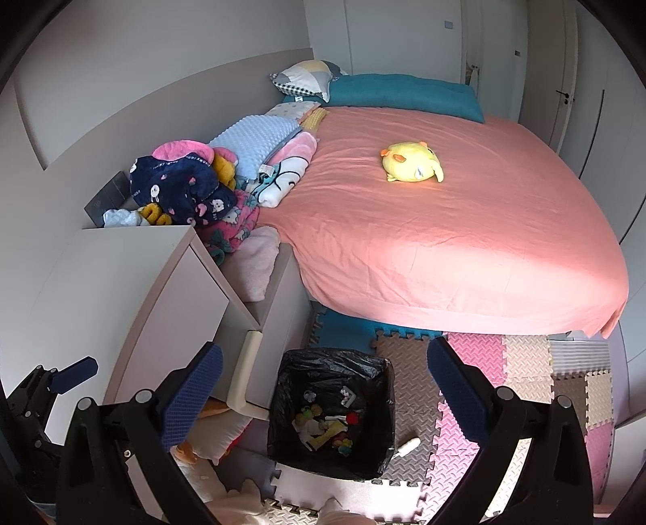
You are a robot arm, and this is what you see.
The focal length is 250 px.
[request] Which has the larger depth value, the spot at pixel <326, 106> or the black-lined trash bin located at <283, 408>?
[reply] I think the spot at pixel <326, 106>.
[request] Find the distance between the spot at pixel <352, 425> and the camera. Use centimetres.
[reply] About 72.5cm from the camera.
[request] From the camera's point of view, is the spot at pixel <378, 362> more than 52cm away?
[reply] Yes.
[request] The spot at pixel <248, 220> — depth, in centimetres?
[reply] Somewhere near 67.8cm.
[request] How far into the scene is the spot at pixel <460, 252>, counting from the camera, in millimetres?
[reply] The camera is 612mm from the spot at pixel <460, 252>.
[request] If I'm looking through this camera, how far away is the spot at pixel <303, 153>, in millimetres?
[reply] The spot at pixel <303, 153> sits about 860mm away.
